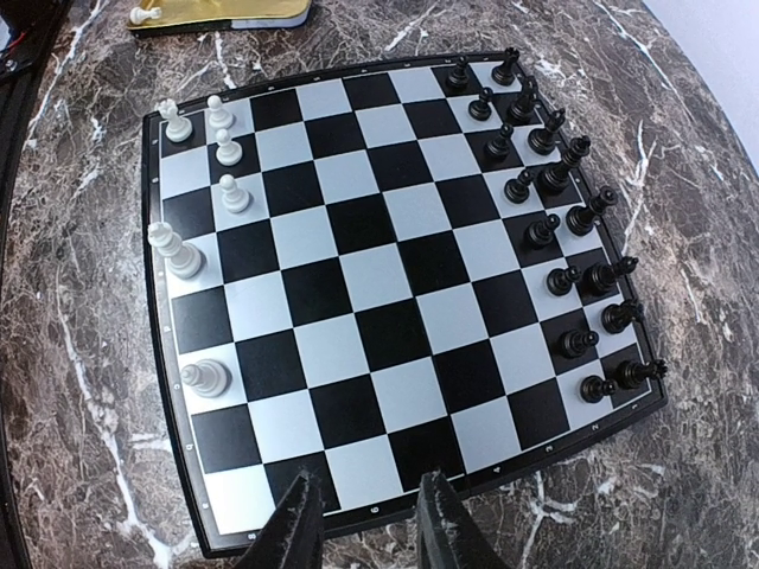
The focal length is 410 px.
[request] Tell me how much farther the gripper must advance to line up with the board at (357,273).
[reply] about 13.2 cm
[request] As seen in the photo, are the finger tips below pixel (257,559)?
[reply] no
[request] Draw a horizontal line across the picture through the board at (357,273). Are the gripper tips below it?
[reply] yes
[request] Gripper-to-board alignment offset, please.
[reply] 0.7 cm to the left and 0.2 cm up
